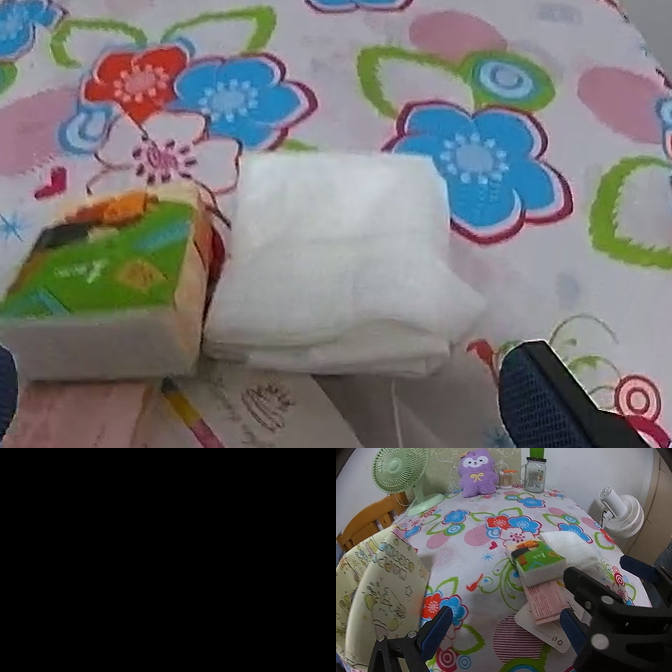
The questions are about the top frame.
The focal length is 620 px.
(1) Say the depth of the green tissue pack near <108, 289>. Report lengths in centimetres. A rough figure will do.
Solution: It's about 16 centimetres away.
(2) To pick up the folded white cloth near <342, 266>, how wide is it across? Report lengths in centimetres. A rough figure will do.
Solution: About 7 centimetres across.
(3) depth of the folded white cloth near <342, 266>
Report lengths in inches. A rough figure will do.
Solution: That's 7 inches.
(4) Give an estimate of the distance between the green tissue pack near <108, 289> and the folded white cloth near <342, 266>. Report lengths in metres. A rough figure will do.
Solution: roughly 0.07 metres
